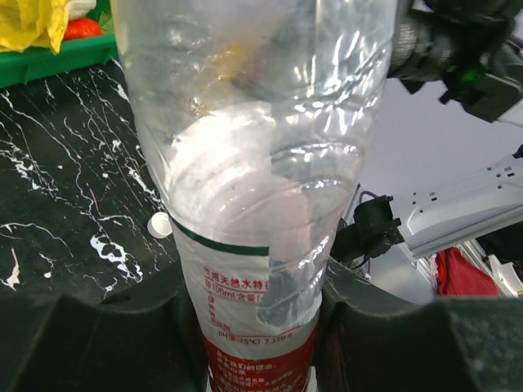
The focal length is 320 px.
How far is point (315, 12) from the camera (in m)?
0.051
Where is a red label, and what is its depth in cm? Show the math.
Location: (283, 373)
Endpoints: (209, 368), (311, 360)
Apparent span = sqrt((311 - 209)^2 + (368 - 360)^2) = 102 px
True span ≈ 3.0 cm
Depth = focal length * true span / apparent span = 320 * 3.0 / 102 = 9.4 cm
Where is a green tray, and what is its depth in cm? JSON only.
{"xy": [37, 63], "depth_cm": 36.0}
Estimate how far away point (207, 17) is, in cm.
5.0
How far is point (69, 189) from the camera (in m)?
0.355
